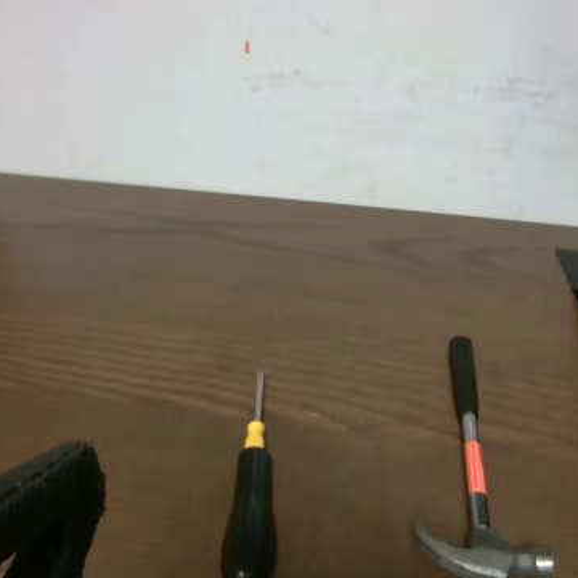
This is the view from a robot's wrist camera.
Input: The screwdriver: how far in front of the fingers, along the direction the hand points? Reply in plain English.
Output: That'd be 95 millimeters.
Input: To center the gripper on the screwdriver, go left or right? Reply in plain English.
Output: That's left.
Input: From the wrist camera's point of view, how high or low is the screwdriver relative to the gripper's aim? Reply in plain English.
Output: Around 138 millimeters down, I think.
